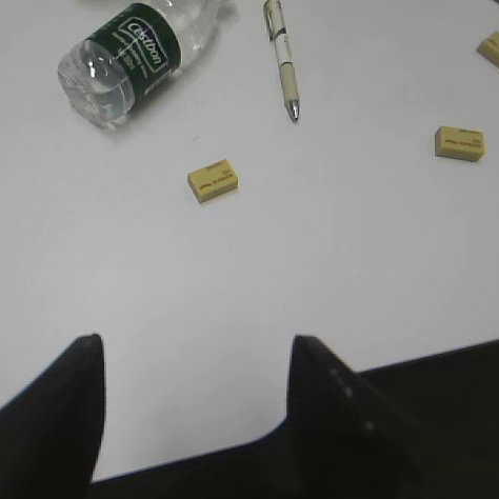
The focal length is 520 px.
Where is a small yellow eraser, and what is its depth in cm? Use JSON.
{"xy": [216, 179], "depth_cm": 37.4}
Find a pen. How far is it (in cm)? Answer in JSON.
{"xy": [276, 28], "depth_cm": 44.8}
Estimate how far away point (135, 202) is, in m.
0.38
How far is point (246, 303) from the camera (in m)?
0.34
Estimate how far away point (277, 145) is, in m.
0.40
